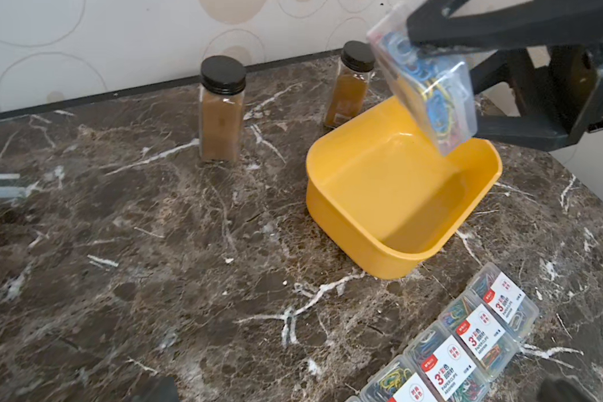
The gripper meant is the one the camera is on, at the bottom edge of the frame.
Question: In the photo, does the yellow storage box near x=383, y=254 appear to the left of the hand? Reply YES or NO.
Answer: NO

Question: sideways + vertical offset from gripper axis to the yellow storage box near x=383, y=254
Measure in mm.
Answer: right: 25 mm and down: 127 mm

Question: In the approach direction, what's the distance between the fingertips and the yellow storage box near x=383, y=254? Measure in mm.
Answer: 222 mm

